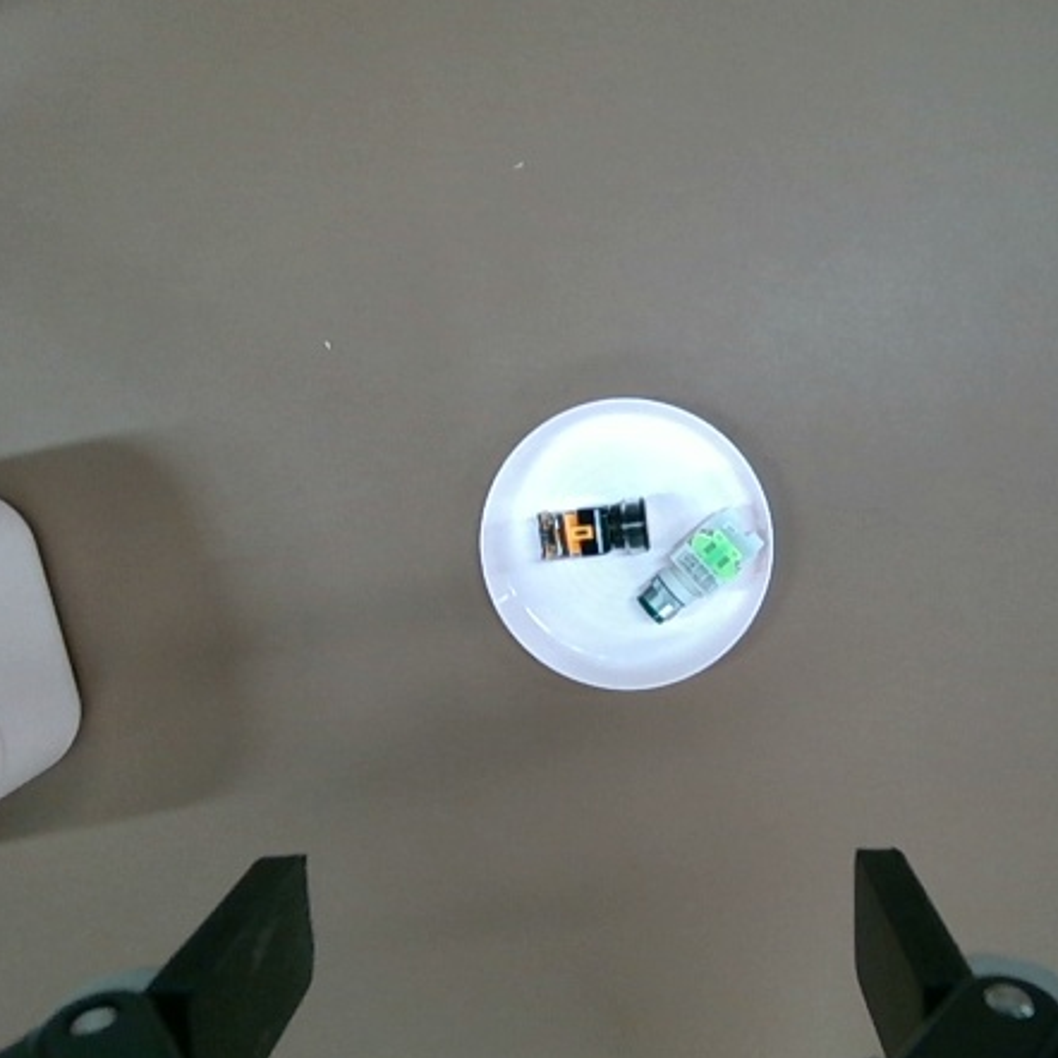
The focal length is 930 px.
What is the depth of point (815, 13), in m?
0.56
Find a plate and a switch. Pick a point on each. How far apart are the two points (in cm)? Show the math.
Plate: pixel (592, 652), depth: about 59.9 cm
Switch: pixel (597, 527), depth: about 57.4 cm
Offset across the image: about 8.0 cm
Depth offset = 59.9 - 57.4 = 2.5 cm
Straight-line distance = sqrt(offset across the image^2 + depth offset^2) = sqrt(8.0^2 + 2.5^2) = 8.4 cm
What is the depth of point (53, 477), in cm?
61.7
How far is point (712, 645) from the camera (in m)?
0.59
